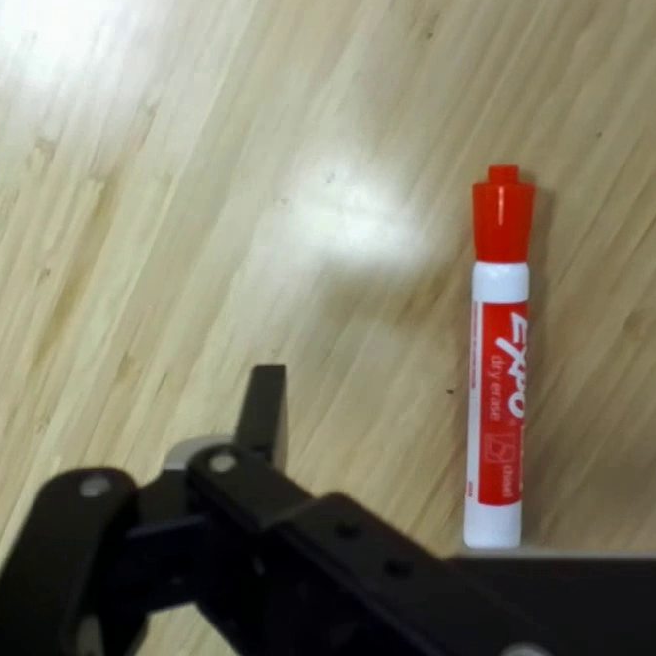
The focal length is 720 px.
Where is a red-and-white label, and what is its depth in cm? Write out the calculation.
Position in the image: (502, 342)
Edges: (498, 505), (503, 305)
Apparent size = √((503 - 498)² + (505 - 305)²) = 200 px
Real size ≈ 6.4 cm
Distance = focal length × real size / apparent size = 720 × 6.4 / 200 = 23.0 cm
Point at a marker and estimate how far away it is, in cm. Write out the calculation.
Position in the image: (502, 196)
Edges: (470, 355), (524, 357)
Apparent size = √((524 - 470)² + (357 - 355)²) = 54 px
Real size ≈ 1.6 cm
Distance = focal length × real size / apparent size = 720 × 1.6 / 54 = 21.3 cm
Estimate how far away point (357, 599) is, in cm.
8.1
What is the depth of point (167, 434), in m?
0.252
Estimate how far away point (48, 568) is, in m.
0.090
